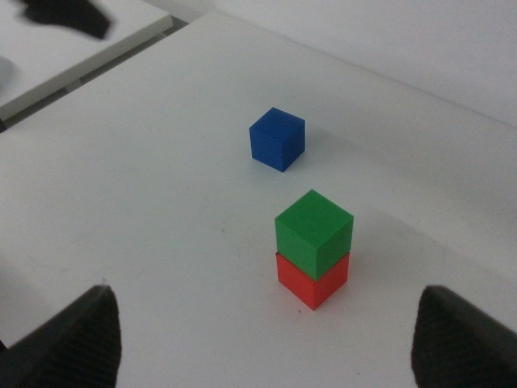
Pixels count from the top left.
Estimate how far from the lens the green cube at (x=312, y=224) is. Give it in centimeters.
42.7 centimeters
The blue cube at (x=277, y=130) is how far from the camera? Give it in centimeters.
58.0 centimeters
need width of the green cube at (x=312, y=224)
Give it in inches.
2.6 inches
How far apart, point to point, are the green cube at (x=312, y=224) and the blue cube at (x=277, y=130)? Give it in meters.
0.185 meters
